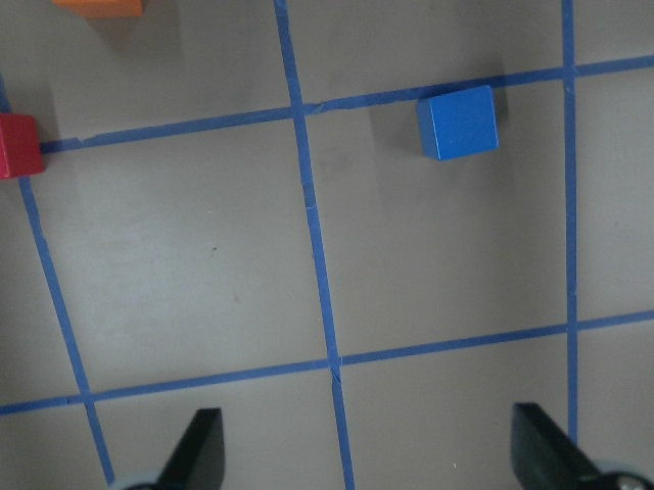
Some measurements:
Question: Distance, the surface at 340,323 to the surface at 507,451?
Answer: Estimated: 23.3 cm.

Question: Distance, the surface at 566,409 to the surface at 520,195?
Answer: Estimated: 23.7 cm.

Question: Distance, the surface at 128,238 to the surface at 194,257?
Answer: Estimated: 6.2 cm.

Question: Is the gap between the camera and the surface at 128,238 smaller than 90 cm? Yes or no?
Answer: Yes

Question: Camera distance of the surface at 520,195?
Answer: Looks like 43.6 cm.

